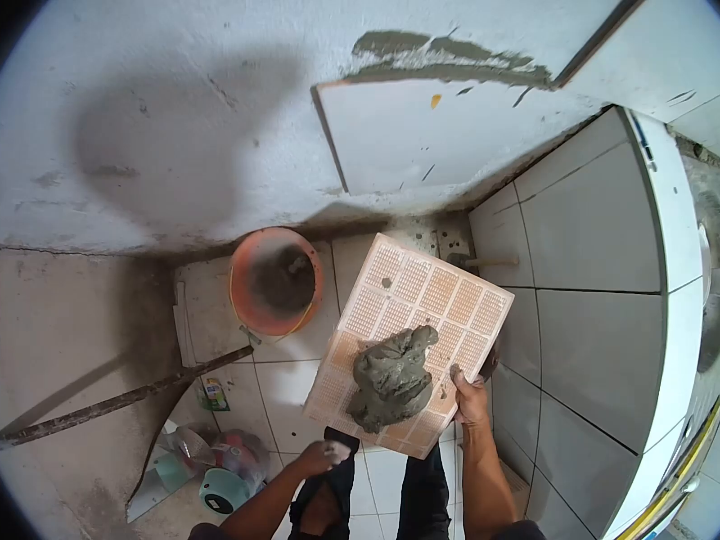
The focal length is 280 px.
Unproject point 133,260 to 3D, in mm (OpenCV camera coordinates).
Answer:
(-791, -36, 728)

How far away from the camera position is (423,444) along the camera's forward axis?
43.0 cm

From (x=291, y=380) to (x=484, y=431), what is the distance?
0.728 metres

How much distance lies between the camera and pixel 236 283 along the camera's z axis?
2.523 ft

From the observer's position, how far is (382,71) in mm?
201

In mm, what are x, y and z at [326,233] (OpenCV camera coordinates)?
(-109, -118, 890)

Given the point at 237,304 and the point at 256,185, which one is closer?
the point at 256,185

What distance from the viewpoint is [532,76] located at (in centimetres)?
19.2

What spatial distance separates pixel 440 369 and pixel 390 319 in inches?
4.65

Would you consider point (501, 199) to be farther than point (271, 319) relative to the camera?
No

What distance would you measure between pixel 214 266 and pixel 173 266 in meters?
0.200

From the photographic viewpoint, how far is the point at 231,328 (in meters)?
0.966

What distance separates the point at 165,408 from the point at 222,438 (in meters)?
0.285

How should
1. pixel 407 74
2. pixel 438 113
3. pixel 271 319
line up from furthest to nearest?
pixel 271 319 → pixel 438 113 → pixel 407 74

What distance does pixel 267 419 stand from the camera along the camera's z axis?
0.931 metres

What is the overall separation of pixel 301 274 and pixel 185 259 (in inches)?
19.42

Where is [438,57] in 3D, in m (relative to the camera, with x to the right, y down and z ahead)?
(0.064, -0.185, 0.182)

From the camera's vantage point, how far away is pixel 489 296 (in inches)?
16.14

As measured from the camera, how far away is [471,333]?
0.416 m

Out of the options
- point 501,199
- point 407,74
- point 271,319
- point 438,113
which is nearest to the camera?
point 407,74

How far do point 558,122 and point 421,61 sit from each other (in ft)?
0.820

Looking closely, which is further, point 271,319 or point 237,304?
point 271,319

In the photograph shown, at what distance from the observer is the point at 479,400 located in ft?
1.281
